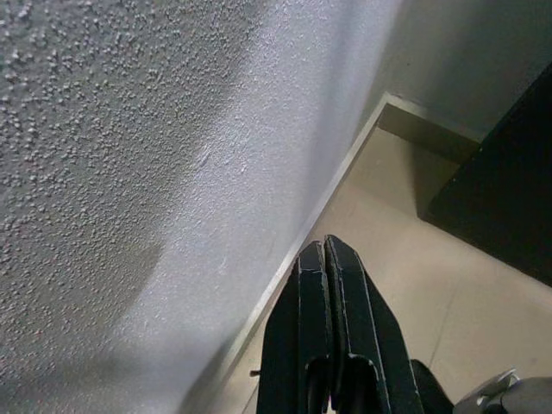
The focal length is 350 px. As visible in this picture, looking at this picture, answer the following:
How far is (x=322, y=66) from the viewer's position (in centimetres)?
32.9

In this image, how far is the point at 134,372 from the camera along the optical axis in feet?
0.915

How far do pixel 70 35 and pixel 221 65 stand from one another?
0.086 metres

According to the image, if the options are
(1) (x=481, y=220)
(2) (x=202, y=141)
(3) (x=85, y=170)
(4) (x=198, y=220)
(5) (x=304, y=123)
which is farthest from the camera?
(1) (x=481, y=220)

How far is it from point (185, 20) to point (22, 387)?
0.173m

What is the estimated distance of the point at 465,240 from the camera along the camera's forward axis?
871mm

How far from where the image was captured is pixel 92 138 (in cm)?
12.1

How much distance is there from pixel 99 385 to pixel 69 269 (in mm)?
132

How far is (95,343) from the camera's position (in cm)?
20.1

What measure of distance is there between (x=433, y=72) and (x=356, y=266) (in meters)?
0.918

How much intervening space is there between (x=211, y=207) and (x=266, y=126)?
0.077m

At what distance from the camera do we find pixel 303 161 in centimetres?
46.3

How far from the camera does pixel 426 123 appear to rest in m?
0.939

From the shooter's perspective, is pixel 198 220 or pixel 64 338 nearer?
pixel 64 338

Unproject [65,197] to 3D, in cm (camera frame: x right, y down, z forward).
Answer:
(-7.5, -0.3, 12.3)

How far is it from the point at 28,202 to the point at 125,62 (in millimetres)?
55

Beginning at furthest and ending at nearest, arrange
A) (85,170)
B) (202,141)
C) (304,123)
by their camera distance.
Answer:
(304,123), (202,141), (85,170)

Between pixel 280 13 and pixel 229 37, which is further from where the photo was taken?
pixel 280 13

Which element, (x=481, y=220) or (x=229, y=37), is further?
(x=481, y=220)

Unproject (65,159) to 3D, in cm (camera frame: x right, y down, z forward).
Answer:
(-7.0, -1.5, 11.5)

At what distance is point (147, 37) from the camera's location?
0.122m

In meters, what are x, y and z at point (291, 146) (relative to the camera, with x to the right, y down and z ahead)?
(0.012, -0.063, 0.369)

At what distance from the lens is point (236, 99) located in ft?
0.690
